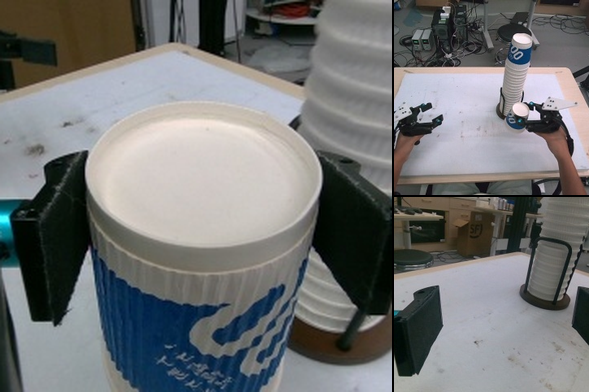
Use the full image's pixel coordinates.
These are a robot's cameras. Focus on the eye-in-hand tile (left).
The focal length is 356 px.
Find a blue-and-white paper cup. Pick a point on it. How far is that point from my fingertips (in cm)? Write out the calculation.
Where the fingertips would meet: pixel (197, 222), depth ≈ 11.2 cm
Blue-and-white paper cup: pixel (200, 270), depth ≈ 7.6 cm
Forward = object depth − fingertip depth = 7.6 − 11.2 = -3.6 cm
Right of the fingertips ≈ -0.2 cm
Down from the fingertips ≈ 0.8 cm
Distance = √(forward² + right² + down²) = √((-3.6)² + (-0.2)² + 0.8²) = 3.7 cm
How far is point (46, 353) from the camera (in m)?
0.24
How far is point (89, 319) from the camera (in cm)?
25.5
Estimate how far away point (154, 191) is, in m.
0.09
